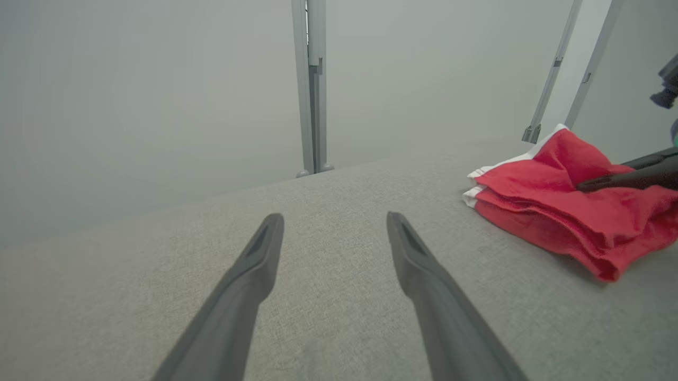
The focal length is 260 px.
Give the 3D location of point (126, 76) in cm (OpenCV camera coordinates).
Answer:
(-36.0, -21.4, 42.7)

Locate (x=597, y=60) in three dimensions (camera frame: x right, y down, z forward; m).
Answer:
(0.862, -0.474, 0.814)

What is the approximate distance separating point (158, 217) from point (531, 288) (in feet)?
1.251

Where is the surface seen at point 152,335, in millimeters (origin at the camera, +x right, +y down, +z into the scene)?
(-124, 89, 168)

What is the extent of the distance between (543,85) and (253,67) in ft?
3.651

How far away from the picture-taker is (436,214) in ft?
0.981

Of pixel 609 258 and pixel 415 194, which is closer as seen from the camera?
pixel 609 258

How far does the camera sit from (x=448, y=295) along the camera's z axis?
2.63 inches

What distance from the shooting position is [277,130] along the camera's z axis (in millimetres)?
602

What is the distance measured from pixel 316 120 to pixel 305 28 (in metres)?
0.196

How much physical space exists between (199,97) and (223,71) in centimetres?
6.7

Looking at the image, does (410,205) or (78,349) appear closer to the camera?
(78,349)

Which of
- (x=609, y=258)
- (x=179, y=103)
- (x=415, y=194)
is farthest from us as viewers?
(x=179, y=103)

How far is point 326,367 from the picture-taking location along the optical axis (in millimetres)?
153

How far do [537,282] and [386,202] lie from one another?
0.551 feet

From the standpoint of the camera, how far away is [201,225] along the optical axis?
0.287 m

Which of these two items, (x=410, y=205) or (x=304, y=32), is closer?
(x=410, y=205)

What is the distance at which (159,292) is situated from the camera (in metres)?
0.200

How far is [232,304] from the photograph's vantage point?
0.215ft

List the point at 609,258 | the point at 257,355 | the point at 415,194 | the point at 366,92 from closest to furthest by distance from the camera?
the point at 257,355, the point at 609,258, the point at 415,194, the point at 366,92

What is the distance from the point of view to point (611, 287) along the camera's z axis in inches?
8.13

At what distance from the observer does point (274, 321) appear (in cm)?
17.8

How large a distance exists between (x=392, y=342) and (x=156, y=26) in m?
0.570
